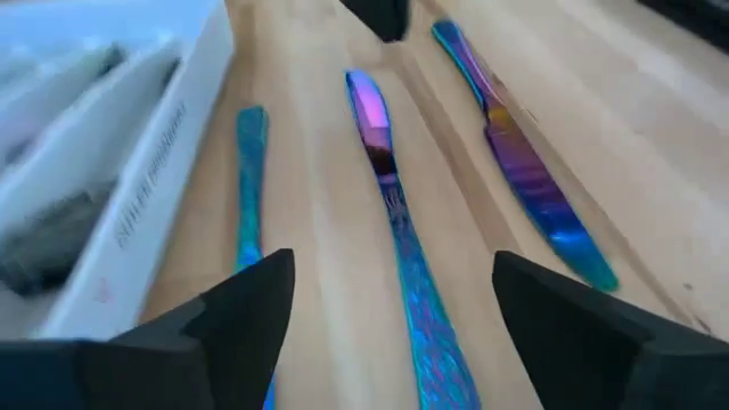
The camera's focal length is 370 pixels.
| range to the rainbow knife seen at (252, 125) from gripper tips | 0.171 meters |
